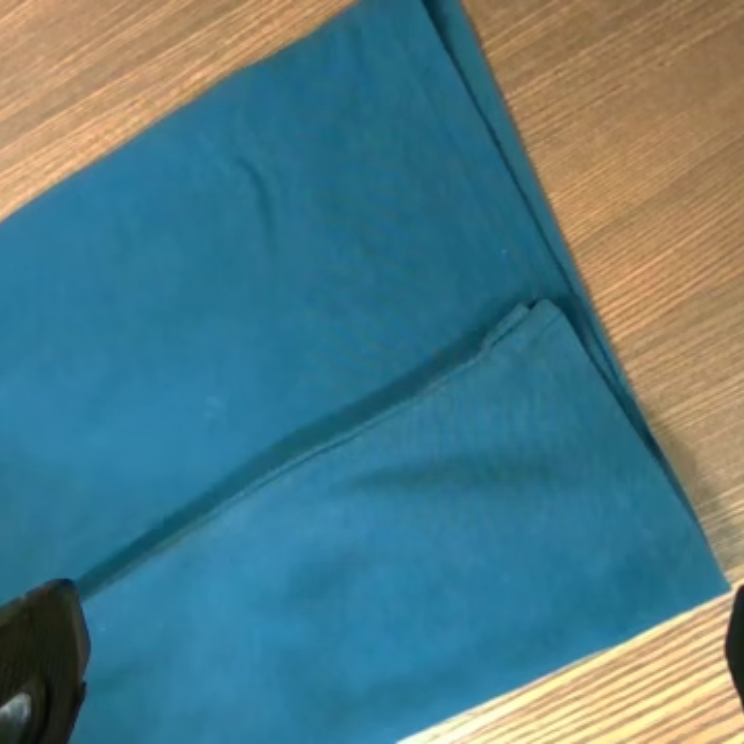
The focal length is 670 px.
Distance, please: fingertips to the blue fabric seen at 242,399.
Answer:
About 27cm
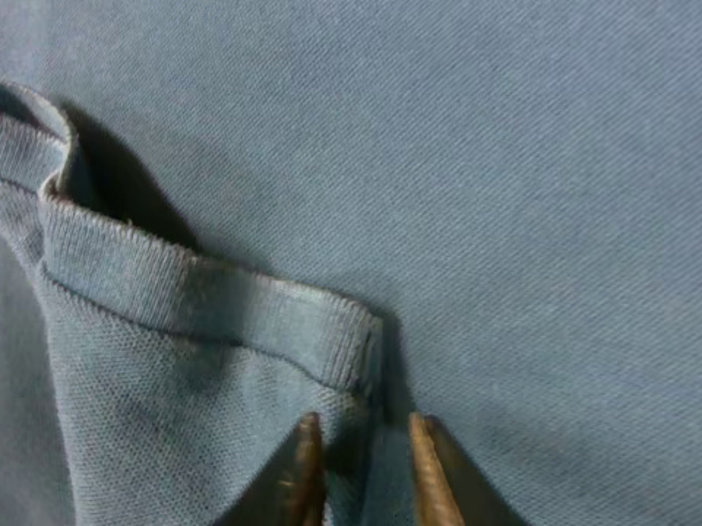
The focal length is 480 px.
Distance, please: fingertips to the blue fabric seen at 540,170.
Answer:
About 7cm
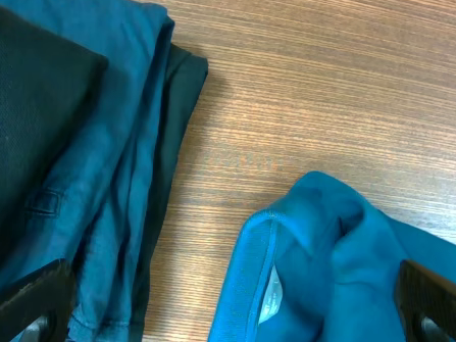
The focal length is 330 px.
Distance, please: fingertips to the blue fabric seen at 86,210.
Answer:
About 13cm
